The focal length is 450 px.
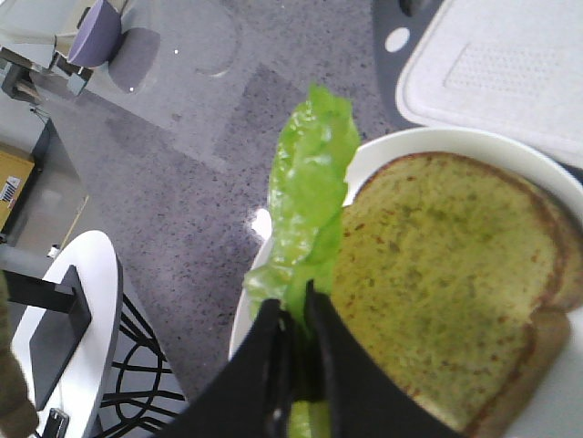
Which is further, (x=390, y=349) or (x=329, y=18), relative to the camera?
(x=329, y=18)

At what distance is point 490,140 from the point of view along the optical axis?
17.2 cm

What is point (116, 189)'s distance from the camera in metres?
0.543

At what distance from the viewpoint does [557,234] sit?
142mm

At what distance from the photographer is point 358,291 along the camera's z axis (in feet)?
0.625

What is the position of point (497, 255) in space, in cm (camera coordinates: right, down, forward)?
(7.1, 1.6, 15.3)

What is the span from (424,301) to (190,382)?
18.8 centimetres

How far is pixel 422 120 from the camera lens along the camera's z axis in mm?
223

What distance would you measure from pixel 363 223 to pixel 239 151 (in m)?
0.182

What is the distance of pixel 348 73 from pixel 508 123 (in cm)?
12.7

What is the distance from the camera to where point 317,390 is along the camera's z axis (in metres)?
0.097

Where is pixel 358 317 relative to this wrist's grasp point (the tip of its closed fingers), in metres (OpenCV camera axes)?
(0.026, 0.013, 0.070)

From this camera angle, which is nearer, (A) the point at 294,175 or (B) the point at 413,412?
(B) the point at 413,412

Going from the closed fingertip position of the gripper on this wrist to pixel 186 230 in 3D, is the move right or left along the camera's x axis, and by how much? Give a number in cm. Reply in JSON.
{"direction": "left", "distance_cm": 8.9}

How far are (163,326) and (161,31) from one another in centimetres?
46.6

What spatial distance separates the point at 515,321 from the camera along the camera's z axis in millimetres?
141

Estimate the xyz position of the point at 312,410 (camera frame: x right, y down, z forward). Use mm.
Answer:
(5, 45, 100)

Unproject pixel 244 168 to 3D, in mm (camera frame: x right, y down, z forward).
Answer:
(-34, -31, 344)

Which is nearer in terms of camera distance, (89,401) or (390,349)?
(390,349)

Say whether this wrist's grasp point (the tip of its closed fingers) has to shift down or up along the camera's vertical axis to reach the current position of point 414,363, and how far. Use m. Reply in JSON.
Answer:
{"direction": "down", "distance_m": 0.023}

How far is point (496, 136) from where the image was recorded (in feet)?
0.557

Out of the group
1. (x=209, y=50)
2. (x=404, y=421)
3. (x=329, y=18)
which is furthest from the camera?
(x=209, y=50)

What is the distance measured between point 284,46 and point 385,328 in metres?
0.266

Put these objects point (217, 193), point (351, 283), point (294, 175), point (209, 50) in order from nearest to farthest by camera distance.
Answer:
1. point (294, 175)
2. point (351, 283)
3. point (217, 193)
4. point (209, 50)

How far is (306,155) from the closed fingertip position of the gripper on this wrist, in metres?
0.047

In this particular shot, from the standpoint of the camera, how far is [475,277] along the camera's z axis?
15.6 cm
